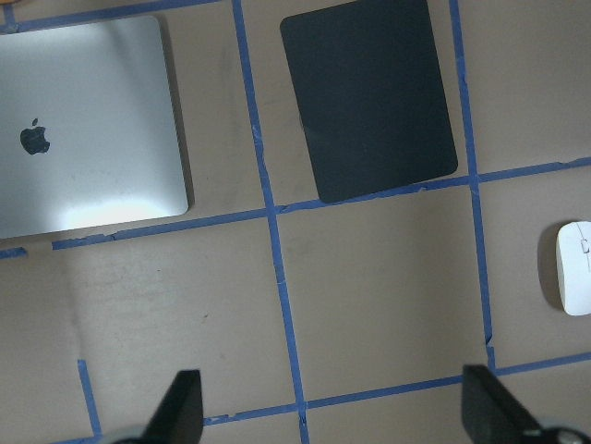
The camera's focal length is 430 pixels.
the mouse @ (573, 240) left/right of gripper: Right.
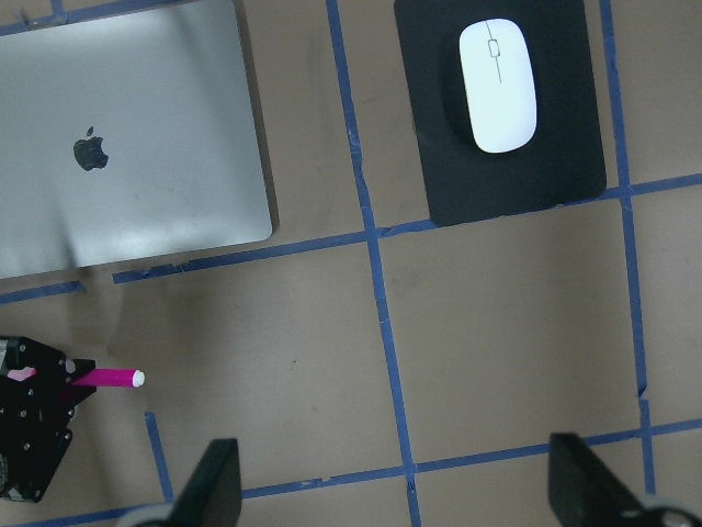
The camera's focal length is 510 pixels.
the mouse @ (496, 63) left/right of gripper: Right.
